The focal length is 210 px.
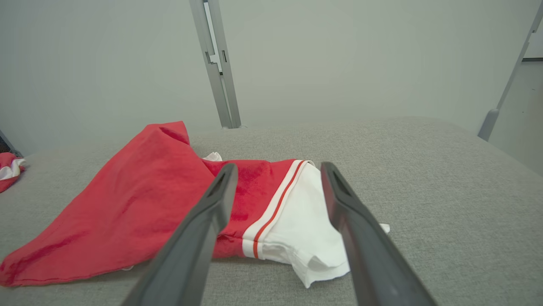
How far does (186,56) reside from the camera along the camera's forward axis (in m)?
0.678

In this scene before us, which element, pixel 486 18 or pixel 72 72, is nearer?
pixel 486 18

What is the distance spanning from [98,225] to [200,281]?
10.74 inches

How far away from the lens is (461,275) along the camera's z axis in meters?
0.180

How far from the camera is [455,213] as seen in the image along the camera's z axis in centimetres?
23.2

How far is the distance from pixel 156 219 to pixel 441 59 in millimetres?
886

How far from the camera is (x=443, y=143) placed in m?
0.355

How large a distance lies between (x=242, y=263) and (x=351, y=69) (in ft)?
2.233

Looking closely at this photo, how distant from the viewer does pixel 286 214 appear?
223 mm

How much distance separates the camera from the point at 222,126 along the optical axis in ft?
2.648

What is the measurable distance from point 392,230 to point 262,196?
0.472 ft

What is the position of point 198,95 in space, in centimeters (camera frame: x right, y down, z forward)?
(-25.9, -20.3, 74.7)

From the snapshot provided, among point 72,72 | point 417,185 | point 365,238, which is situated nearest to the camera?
point 365,238

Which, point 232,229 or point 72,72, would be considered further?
point 72,72

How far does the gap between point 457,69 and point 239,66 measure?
0.722m

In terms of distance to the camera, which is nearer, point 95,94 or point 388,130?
point 388,130

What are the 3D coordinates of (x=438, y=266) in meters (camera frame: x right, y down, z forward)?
(0.154, 0.105, 0.188)

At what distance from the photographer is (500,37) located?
24.29 inches

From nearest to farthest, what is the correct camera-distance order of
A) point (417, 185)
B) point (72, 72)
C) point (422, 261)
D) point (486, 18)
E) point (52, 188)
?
1. point (422, 261)
2. point (417, 185)
3. point (52, 188)
4. point (486, 18)
5. point (72, 72)

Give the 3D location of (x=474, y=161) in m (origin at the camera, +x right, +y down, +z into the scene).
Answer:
(0.309, 0.014, 0.308)

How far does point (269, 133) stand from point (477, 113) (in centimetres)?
83.8

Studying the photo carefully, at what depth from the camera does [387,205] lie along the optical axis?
0.249m

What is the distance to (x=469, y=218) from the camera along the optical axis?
0.225 meters
